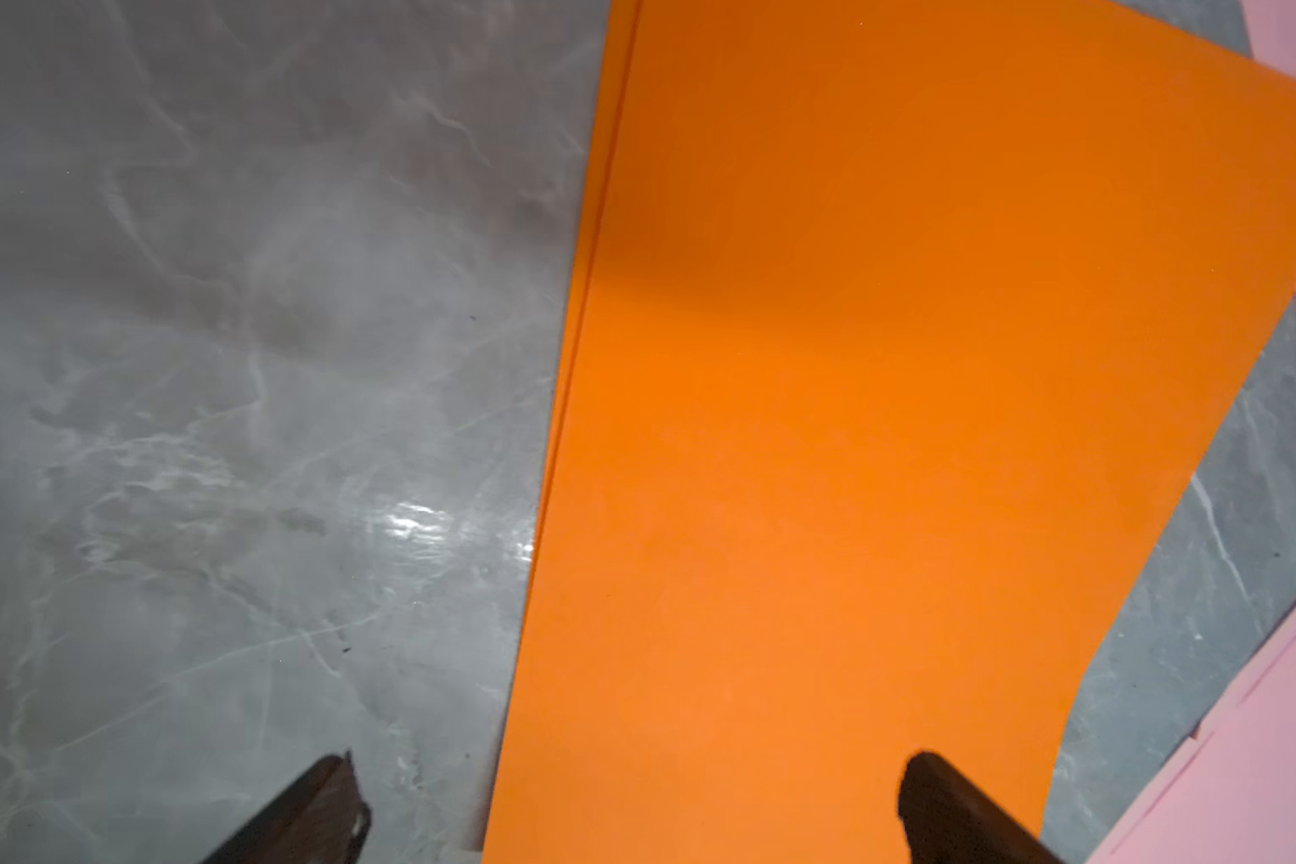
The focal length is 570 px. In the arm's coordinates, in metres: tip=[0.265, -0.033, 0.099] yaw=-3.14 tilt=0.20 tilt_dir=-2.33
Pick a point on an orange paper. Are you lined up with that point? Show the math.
Orange paper: pixel (960, 214)
Where the gripper would land: (596, 544)
Gap right in the image ≈ 0.103 m
Gap up in the image ≈ 0.089 m
Image right, in the arm's axes = (cos(yaw), sin(yaw)) = (cos(-3.14), sin(-3.14)) = (-1.000, -0.002)
Image up, in the arm's axes = (-sin(yaw), cos(yaw)) = (0.002, -1.000)
Move = gap right × image right + gap up × image up = 0.103 × (-1.000, -0.002) + 0.089 × (0.002, -1.000) = (-0.103, -0.089) m
Target = tip + move = (0.265, -0.033) + (-0.103, -0.089) = (0.162, -0.122) m
Distance to move = √((-0.103)² + (-0.089)²) = 0.136 m
Lined up (within 0.02 m)? 0.136 ≥ 0.02, so no
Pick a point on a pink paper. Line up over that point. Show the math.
Pink paper: pixel (1293, 820)
Where the gripper would land: (596, 544)
Gap right in the image ≈ 0.330 m
Gap up in the image ≈ -0.162 m
Image right, in the arm's axes = (cos(yaw), sin(yaw)) = (cos(-3.14), sin(-3.14)) = (-1.000, -0.002)
Image up, in the arm's axes = (-sin(yaw), cos(yaw)) = (0.002, -1.000)
Move = gap right × image right + gap up × image up = 0.330 × (-1.000, -0.002) + (-0.162) × (0.002, -1.000) = (-0.330, 0.161) m
Target = tip + move = (0.265, -0.033) + (-0.330, 0.161) = (-0.065, 0.128) m
Distance to move = √((-0.330)² + 0.161²) = 0.367 m
Already lined up (within 0.02 m)? 0.367 ≥ 0.02, so no
